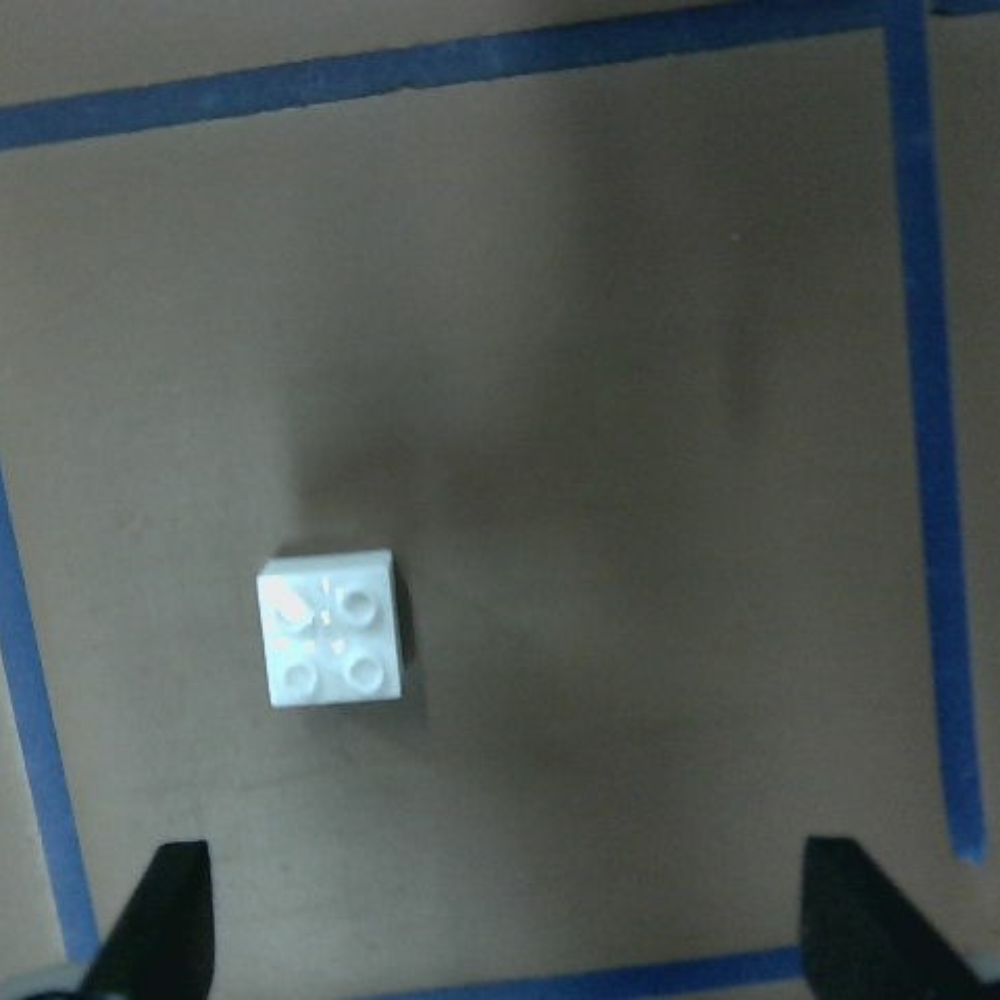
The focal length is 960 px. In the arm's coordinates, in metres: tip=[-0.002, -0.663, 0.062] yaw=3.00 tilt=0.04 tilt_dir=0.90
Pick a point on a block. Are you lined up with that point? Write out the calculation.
Block: pixel (328, 605)
Spot straight below the gripper: (494, 696)
Offset right in the picture ≈ -0.039 m
Offset up in the picture ≈ 0.025 m
Picture right, in the arm's axes = (cos(yaw), sin(yaw)) = (cos(3.00), sin(3.00)) = (-0.990, 0.141)
Picture up, in the arm's axes = (-sin(yaw), cos(yaw)) = (-0.141, -0.990)
Move = offset right × picture right + offset up × picture up = -0.039 × (-0.990, 0.141) + 0.025 × (-0.141, -0.990) = (0.035, -0.030) m
Goal = tip + move = (-0.002, -0.663) + (0.035, -0.030) = (0.033, -0.693) m
Distance to move = √(0.035² + (-0.030)²) = 0.046 m
Lined up (within 0.02 m)? 0.046 ≥ 0.02, so no
